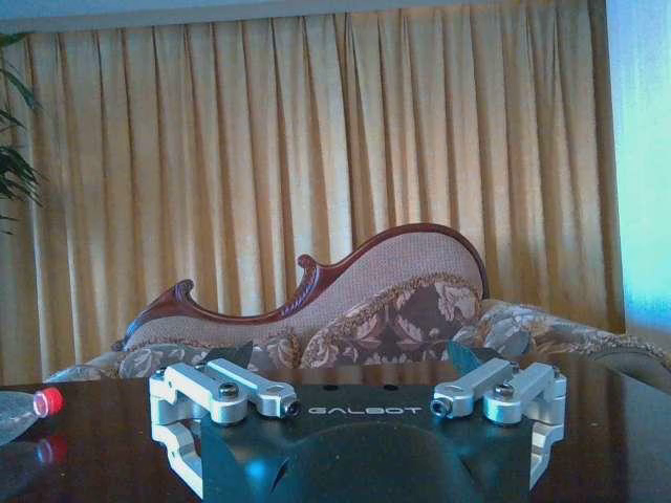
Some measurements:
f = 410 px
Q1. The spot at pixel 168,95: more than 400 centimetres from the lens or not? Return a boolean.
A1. false

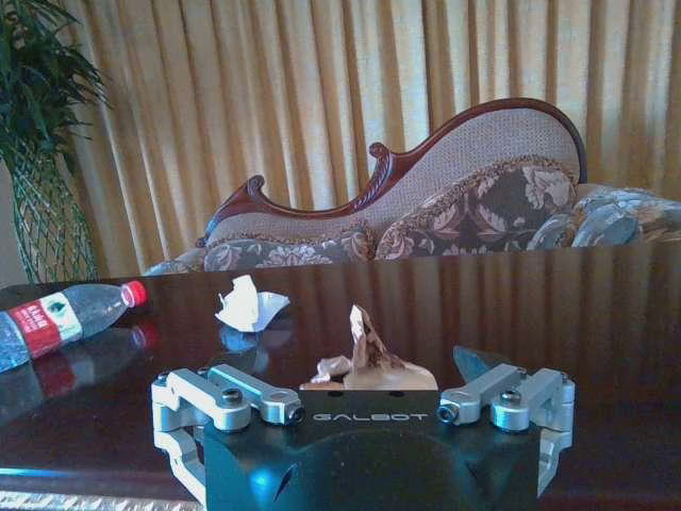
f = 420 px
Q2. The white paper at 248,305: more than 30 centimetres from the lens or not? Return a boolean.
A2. true

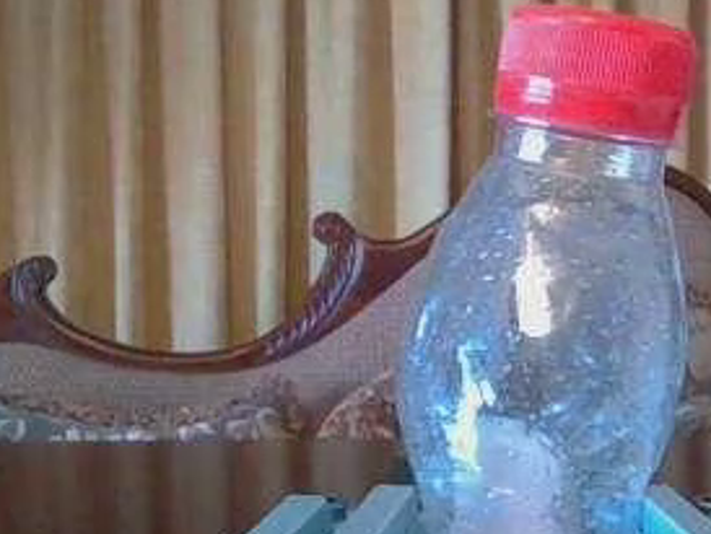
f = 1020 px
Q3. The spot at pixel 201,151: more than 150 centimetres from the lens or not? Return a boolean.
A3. true

